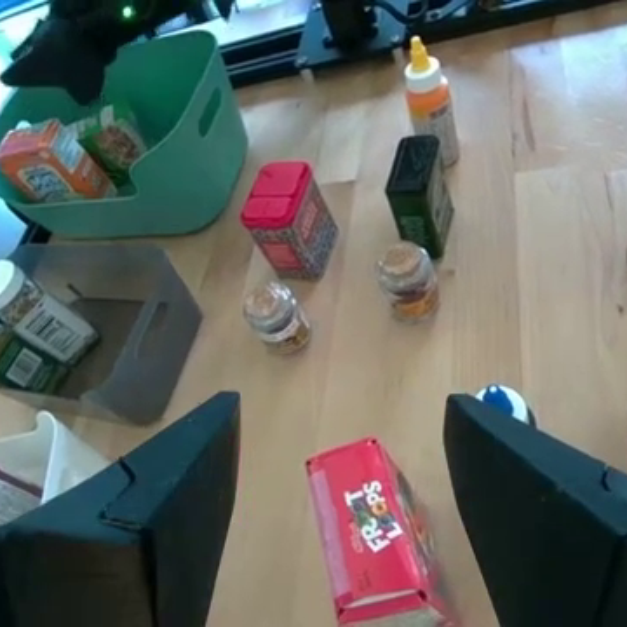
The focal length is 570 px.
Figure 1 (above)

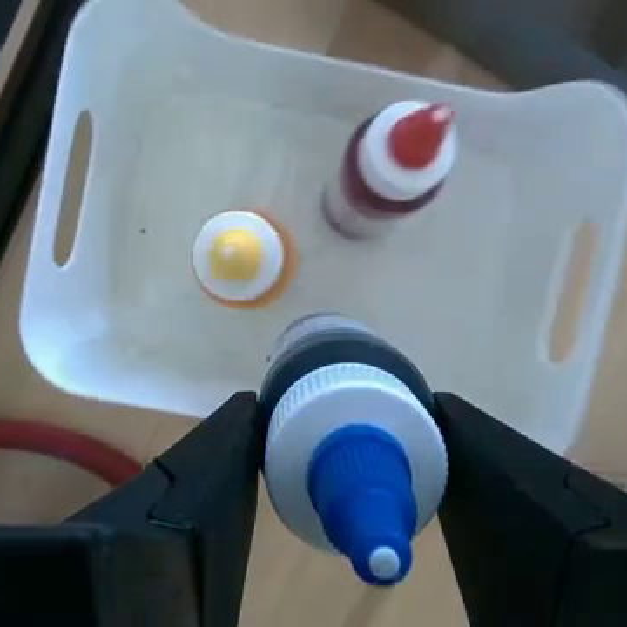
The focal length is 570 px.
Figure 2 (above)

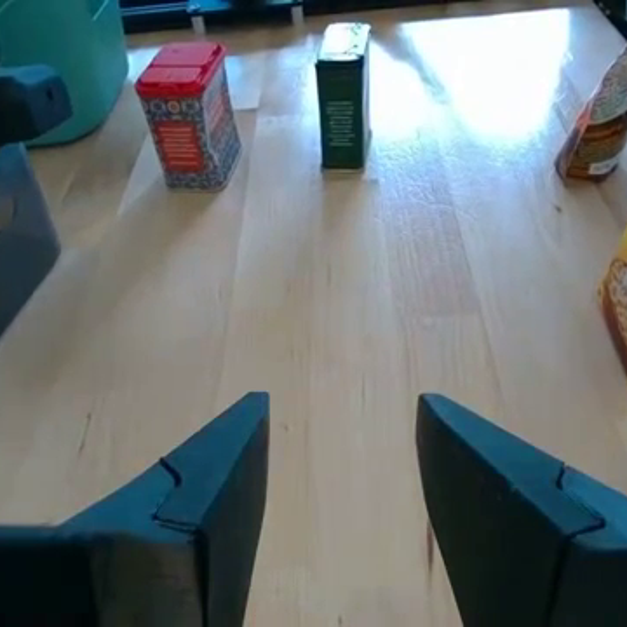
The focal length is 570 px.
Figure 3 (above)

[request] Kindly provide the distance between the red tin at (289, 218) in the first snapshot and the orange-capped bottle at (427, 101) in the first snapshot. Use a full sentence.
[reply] The distance from the red tin at (289, 218) in the first snapshot to the orange-capped bottle at (427, 101) in the first snapshot is 5.8 inches.
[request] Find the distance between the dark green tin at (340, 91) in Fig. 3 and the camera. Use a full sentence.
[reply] The z-distance from the camera to the dark green tin at (340, 91) in Fig. 3 is 14.3 inches.
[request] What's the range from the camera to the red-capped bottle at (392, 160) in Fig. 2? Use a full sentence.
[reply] The red-capped bottle at (392, 160) in Fig. 2 is at a depth of 6.5 inches.
